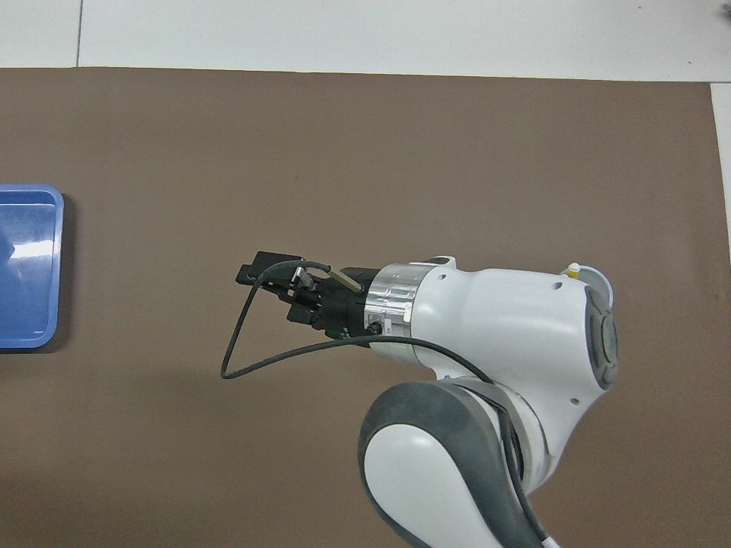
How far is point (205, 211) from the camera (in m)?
0.90
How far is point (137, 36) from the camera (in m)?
0.94
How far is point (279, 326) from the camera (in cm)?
86.9
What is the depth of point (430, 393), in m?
0.34
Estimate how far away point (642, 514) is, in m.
0.83
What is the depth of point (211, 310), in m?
0.87
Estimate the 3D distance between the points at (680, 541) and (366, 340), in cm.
74.0
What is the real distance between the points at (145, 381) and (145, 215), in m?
0.28
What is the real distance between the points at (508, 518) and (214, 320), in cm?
62.7
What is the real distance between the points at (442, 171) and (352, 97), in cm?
20.9
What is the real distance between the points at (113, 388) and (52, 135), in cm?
45.0
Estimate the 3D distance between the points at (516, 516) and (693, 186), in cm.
89.0
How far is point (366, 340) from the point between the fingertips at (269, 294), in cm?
16.2
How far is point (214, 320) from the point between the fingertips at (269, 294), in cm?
28.9
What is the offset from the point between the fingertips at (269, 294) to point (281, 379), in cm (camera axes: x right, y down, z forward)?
0.7, 15.0, 25.6
